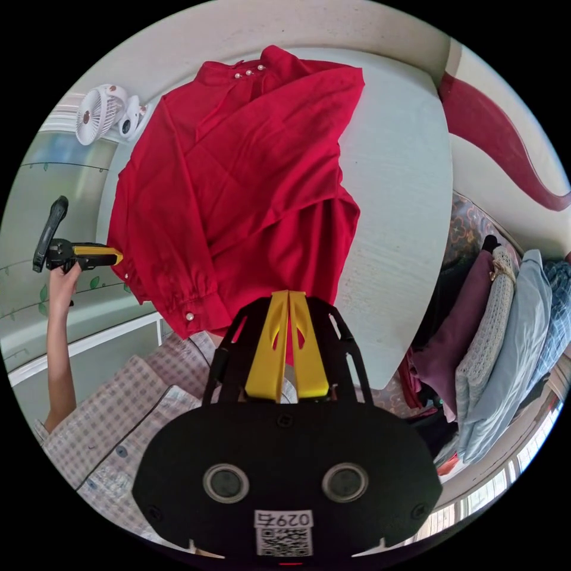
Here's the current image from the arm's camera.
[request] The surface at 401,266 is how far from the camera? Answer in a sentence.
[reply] From the viewpoint of this photo, the surface at 401,266 is 171 millimetres away.
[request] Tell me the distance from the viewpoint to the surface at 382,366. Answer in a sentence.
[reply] Measured from the camera, the surface at 382,366 is 198 millimetres away.
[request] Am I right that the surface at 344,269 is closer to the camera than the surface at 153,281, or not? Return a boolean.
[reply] true
